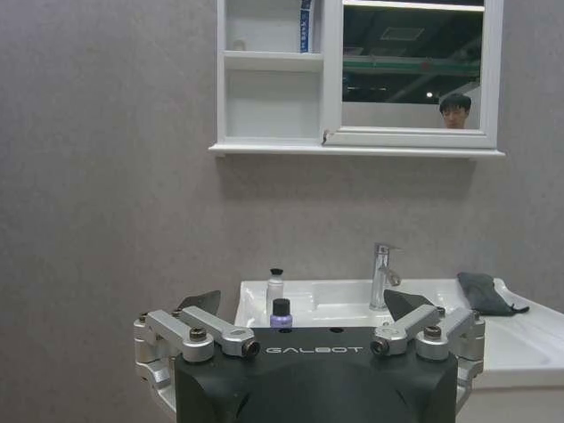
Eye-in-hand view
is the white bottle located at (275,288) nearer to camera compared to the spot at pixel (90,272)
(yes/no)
Yes.
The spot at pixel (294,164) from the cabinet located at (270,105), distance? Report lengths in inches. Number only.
7.1
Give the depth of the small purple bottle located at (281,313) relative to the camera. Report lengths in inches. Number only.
25.9
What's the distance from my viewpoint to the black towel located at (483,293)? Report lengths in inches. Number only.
37.3
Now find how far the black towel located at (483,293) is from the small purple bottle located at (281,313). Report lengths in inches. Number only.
24.8
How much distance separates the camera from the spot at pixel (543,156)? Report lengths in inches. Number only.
40.7
